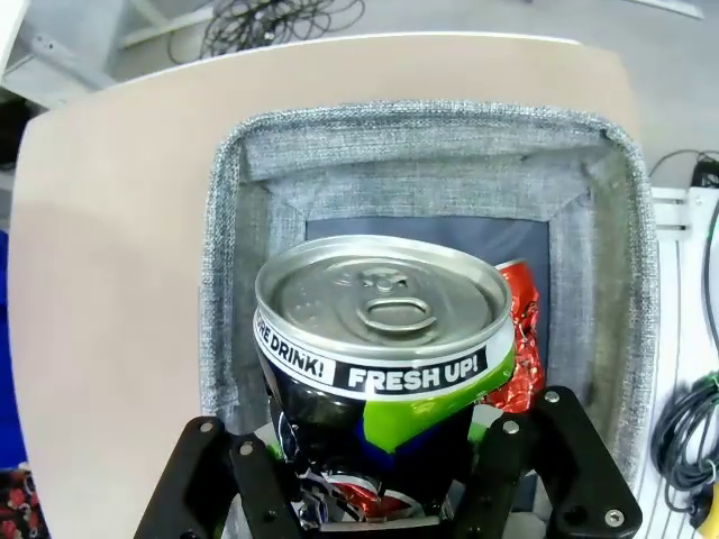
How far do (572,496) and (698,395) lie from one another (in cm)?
42.9

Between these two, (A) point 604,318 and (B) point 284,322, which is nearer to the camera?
(B) point 284,322

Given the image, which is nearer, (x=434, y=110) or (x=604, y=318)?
(x=434, y=110)

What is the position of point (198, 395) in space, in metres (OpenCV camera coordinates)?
(-0.123, 0.091, 0.285)

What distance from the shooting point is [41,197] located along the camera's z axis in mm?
322

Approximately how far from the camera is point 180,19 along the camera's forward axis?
120.2cm

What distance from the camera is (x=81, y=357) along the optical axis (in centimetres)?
30.5

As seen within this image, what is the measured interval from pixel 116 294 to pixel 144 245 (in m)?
0.051

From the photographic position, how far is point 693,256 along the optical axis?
347 millimetres

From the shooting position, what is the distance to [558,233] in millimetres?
240

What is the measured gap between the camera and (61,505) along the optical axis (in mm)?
308

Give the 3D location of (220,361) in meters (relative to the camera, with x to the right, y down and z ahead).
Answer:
(-0.072, 0.044, 0.200)

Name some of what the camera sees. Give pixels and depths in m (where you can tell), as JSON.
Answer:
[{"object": "dark can", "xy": [382, 359], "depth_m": 0.081}, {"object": "red can", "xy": [519, 348]}]

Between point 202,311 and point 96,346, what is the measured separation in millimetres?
193

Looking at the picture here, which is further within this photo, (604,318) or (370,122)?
(604,318)

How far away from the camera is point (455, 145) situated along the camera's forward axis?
205 millimetres

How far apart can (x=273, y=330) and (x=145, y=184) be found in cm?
27.9

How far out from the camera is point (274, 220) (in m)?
0.260
